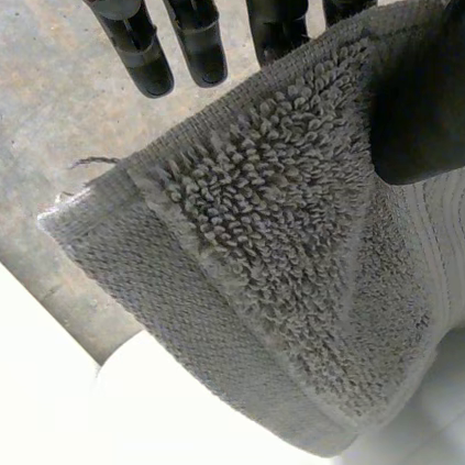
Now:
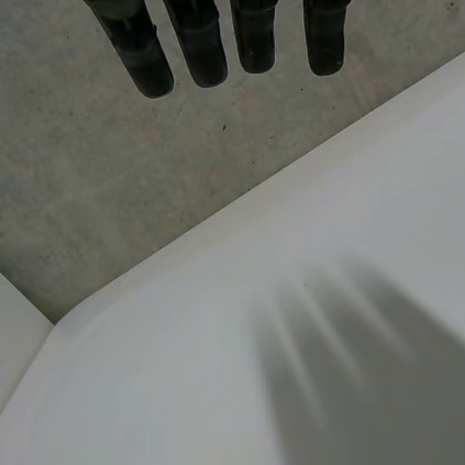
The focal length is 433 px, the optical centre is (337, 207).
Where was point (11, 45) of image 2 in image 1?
[72, 130]
